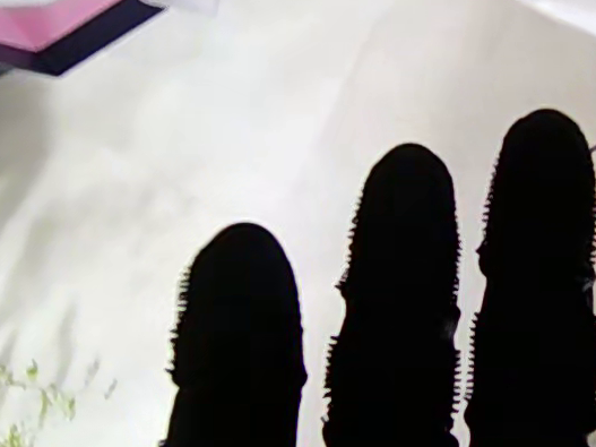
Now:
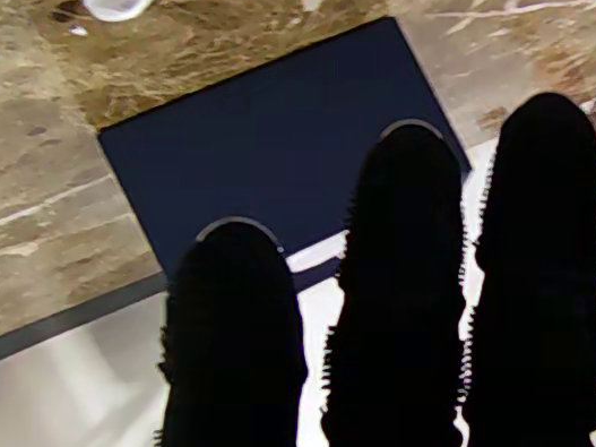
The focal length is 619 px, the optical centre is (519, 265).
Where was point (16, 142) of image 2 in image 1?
out of view
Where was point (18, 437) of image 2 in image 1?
out of view
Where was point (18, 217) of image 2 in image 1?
out of view
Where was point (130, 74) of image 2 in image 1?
out of view
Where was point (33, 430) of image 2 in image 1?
out of view
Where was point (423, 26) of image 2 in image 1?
out of view
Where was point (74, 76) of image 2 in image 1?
out of view
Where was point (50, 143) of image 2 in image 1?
out of view
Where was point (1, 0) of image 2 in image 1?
out of view
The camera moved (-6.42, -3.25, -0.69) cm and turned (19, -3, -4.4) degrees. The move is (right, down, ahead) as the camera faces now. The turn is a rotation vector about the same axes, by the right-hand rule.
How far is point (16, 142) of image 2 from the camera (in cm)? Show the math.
Match in image 1: out of view, so can't triangulate
Depth ≈ 21.5 cm
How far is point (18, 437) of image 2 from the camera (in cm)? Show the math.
Match in image 1: out of view, so can't triangulate
Depth ≈ 46.8 cm
